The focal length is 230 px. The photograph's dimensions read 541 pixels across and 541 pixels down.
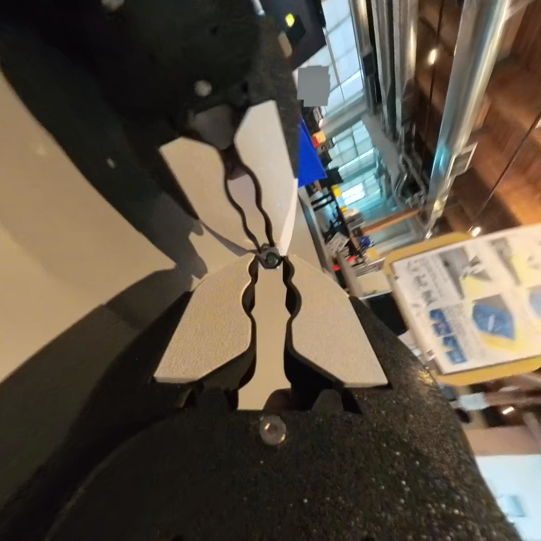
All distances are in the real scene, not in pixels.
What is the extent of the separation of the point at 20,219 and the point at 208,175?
84mm

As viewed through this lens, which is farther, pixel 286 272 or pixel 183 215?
pixel 183 215

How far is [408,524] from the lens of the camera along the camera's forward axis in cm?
3.7

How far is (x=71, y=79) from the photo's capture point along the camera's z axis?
0.15m

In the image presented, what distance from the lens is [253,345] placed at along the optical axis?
0.07m

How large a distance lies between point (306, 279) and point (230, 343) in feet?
0.15

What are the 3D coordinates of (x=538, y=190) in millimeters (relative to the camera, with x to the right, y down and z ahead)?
(4106, -1231, 3473)

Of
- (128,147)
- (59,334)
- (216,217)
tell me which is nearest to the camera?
(59,334)

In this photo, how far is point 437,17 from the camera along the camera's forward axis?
138.98 inches

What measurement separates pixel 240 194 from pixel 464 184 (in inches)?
249.07

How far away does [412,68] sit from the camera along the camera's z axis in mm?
4622

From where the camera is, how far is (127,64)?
101mm

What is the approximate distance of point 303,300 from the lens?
0.291ft

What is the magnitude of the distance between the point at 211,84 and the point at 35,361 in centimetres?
13.9

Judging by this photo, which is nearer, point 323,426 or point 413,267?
point 323,426

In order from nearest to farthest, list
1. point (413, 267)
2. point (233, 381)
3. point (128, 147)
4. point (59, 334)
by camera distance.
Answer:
point (233, 381) → point (59, 334) → point (128, 147) → point (413, 267)

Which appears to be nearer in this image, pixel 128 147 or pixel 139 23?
pixel 139 23

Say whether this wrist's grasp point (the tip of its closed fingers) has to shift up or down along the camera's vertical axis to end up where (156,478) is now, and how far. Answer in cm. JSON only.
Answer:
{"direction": "down", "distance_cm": 4.9}

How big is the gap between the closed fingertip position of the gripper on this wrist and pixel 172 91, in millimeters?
94

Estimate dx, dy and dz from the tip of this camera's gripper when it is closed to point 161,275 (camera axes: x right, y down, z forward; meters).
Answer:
(-0.072, 0.014, 0.008)

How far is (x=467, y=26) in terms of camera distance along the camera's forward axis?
7.604ft

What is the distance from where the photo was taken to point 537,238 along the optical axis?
1.896 feet

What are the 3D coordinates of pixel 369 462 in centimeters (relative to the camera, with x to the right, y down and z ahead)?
(1.9, 3.7, 4.4)

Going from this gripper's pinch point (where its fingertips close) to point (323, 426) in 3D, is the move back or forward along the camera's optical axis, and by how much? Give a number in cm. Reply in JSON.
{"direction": "back", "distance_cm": 9.4}

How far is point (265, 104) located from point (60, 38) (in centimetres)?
14.7

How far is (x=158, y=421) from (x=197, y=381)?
0.01 m

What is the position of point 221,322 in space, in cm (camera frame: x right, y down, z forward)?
(-1.7, 1.8, 7.9)
